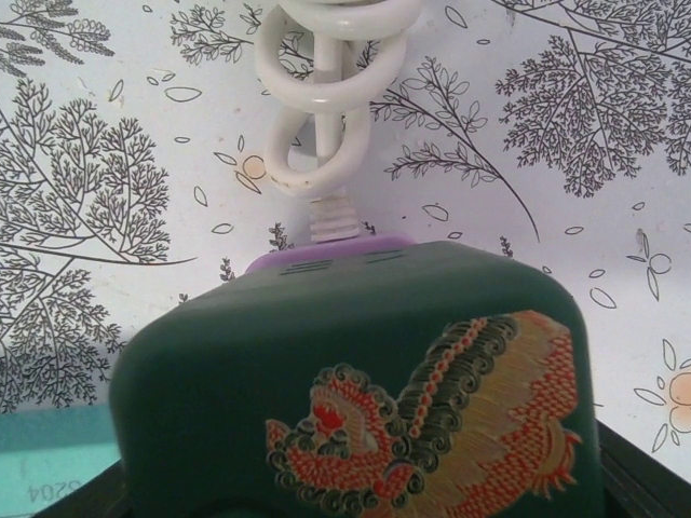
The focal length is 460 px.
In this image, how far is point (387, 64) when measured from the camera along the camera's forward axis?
13.0 cm

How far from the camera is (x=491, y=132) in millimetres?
140

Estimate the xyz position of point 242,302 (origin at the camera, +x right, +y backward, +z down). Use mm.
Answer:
(-14, -64, 6)

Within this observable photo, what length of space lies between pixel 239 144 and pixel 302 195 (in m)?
0.03

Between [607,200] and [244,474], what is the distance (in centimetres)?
13.2

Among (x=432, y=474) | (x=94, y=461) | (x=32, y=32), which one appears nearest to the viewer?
(x=432, y=474)

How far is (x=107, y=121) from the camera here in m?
0.15

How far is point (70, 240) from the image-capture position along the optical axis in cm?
15.3

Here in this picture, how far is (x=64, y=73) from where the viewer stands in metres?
0.15

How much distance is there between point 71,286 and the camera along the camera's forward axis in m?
0.15

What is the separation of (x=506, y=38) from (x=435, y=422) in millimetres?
126

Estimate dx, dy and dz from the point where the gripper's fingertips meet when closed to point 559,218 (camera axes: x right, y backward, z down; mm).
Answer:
(59, -46, -47)

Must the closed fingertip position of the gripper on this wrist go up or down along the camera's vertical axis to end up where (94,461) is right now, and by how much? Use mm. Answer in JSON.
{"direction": "down", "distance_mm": 18}

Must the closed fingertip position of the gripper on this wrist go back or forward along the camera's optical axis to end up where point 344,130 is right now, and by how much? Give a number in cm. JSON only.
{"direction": "forward", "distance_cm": 4.5}

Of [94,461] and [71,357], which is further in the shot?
[71,357]

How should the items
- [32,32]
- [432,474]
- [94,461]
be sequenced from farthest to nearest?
[32,32], [94,461], [432,474]

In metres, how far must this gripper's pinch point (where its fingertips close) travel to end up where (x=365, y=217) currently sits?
0.07

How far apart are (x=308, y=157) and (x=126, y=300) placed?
7.4 centimetres

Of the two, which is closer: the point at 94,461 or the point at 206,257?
the point at 94,461

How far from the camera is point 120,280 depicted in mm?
153

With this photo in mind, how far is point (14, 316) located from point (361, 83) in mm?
133

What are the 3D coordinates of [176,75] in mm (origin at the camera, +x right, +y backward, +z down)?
(-52, -147, -57)

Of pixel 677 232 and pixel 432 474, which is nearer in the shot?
pixel 432 474

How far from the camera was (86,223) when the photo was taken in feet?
0.50

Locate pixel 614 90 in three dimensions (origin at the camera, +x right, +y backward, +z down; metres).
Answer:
(0.083, -0.137, -0.052)

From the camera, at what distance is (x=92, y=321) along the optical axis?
0.15 m
